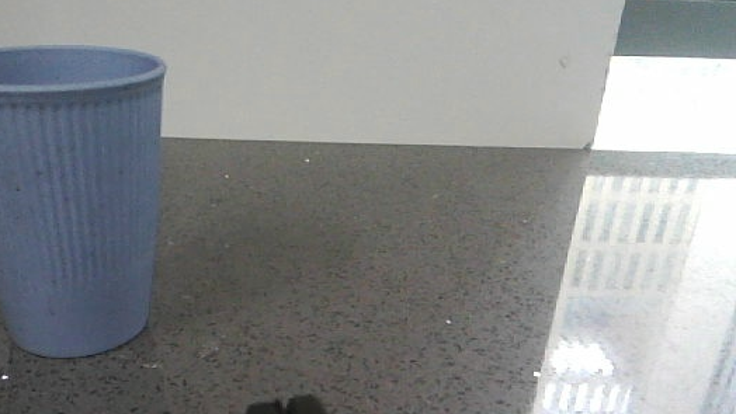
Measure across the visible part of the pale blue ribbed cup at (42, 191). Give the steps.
Real span ≈ 12.4 cm
Opposite edges: (42, 47), (42, 354)
Span in the image = 354 − 47 = 307 px
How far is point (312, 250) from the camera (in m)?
0.370
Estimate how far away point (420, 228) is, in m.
0.404
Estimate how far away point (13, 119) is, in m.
0.218
